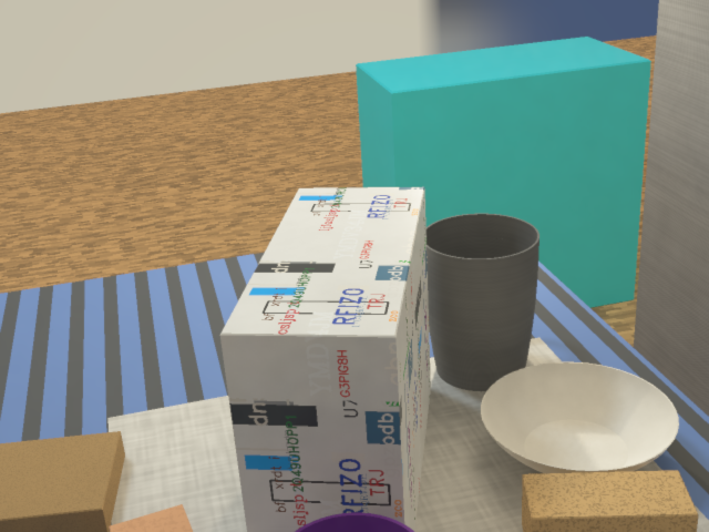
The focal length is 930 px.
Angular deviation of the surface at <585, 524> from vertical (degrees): 0
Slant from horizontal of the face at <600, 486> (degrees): 0
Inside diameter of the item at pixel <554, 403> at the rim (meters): 0.143
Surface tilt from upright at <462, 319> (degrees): 4
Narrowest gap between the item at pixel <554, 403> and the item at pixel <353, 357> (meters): 0.044
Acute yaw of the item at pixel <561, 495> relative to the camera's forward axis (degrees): 86
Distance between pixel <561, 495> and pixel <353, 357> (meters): 0.185
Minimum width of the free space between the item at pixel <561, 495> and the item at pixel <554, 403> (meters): 0.008
